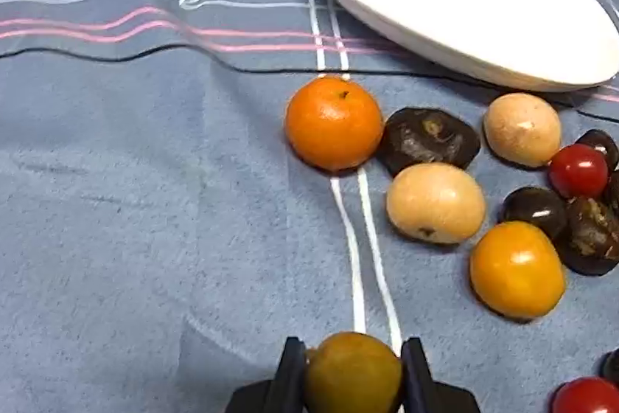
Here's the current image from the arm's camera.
From what you can see, is the tan fruit seen at column 434, row 200 narrow enough to fit between fingers opened to 2.5 centimeters?
no

Along the camera's axes, how far is it from the dark wrinkled fruit seen at column 414, row 133 to the tan fruit seen at column 434, row 200 in each of left/right, up/down and forward/back? No need to be exact.
right 0 centimeters, then down 3 centimeters, then back 3 centimeters

